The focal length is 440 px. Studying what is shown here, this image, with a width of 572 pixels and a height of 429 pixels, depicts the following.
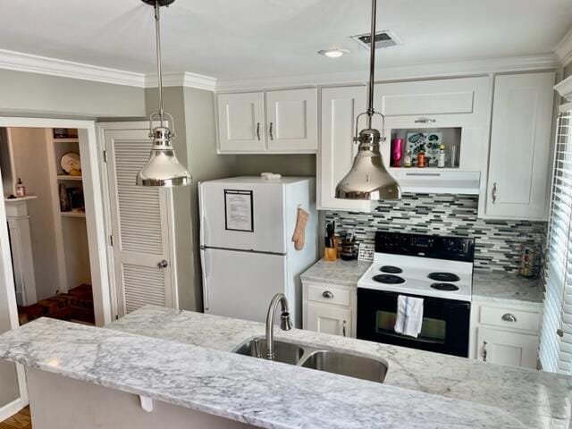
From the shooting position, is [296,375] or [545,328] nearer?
[296,375]

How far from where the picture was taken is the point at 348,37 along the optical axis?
6.75ft

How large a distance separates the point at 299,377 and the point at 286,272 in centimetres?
175

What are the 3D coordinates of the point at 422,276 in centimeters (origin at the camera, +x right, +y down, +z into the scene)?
(95, 43, 305)

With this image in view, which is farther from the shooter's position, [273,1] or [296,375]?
[273,1]

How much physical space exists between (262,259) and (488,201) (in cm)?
153

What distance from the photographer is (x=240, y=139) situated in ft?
11.1

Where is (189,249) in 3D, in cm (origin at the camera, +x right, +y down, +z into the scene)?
(-74, 27, 331)

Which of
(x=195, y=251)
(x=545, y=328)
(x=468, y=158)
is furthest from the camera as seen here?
(x=195, y=251)

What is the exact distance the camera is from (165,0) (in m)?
1.50

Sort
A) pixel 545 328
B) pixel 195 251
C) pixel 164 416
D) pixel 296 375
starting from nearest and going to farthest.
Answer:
1. pixel 296 375
2. pixel 164 416
3. pixel 545 328
4. pixel 195 251

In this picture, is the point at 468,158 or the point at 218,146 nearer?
the point at 468,158

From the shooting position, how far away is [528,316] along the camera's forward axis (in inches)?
100

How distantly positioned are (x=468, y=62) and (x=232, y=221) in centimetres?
184

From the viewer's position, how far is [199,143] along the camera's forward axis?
3.28 metres

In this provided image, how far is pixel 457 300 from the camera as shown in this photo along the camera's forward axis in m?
2.63

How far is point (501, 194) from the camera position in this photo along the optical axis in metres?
2.75

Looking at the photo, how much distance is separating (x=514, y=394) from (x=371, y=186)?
0.91 metres

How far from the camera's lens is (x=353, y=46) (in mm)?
2217

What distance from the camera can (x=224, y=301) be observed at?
127 inches

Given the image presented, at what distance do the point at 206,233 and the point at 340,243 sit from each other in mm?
1076

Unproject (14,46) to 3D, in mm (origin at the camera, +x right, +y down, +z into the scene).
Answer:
(-1394, -861, 2242)

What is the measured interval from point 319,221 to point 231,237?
0.81m
